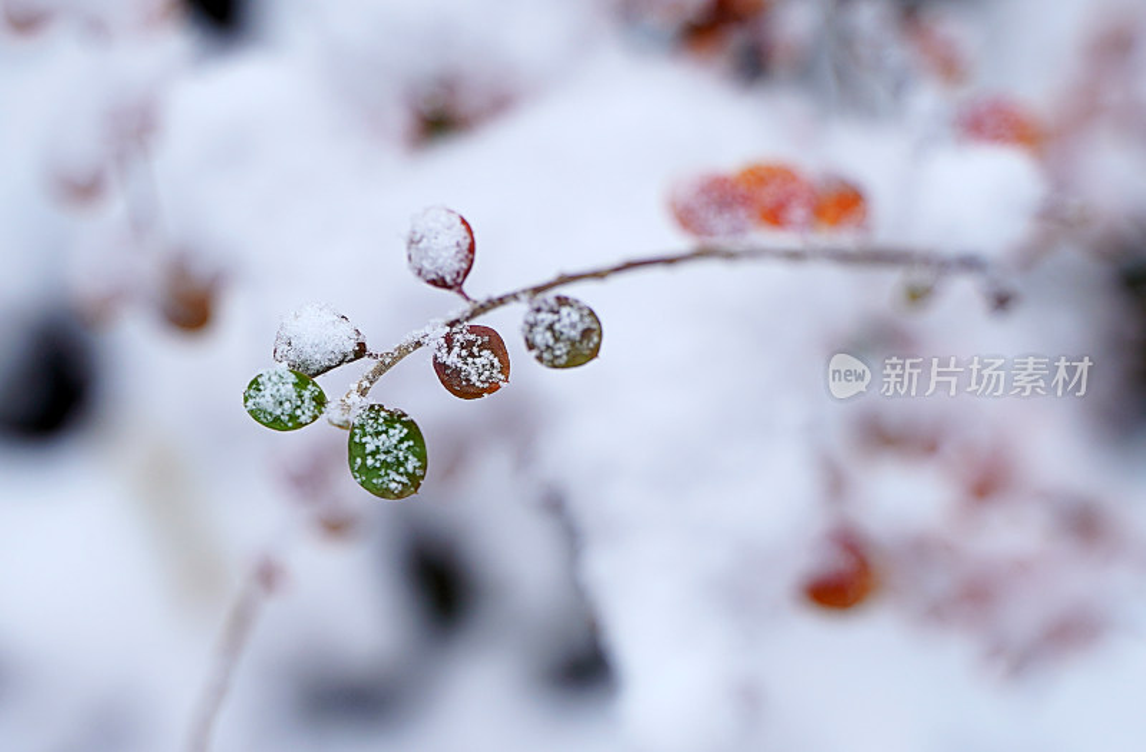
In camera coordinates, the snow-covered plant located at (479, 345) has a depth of 14.2 cm.
